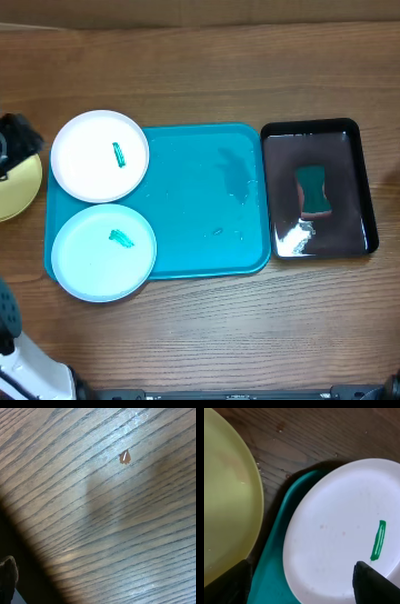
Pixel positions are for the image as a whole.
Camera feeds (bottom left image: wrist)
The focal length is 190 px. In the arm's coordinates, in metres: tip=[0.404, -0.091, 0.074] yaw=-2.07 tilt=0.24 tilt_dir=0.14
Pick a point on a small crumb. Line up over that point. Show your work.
Small crumb: pixel (124, 457)
Where the gripper would land: (121, 515)
Error right in the image ≈ 0.002 m
Error up in the image ≈ 0.050 m
Image right, in the arm's axes = (cos(yaw), sin(yaw)) = (cos(-2.07), sin(-2.07)) = (-0.479, -0.878)
Image up, in the arm's axes = (-sin(yaw), cos(yaw)) = (0.878, -0.479)
Move = error right · image right + error up · image up = 0.002 · (-0.479, -0.878) + 0.050 · (0.878, -0.479) = (0.043, -0.026) m
Target = tip + move = (0.404, -0.091) + (0.043, -0.026) = (0.447, -0.117) m
Length of the move = √(0.043² + (-0.026)²) = 0.050 m
Lined up before moving (within 0.02 m)? 0.050 ≥ 0.02, so no
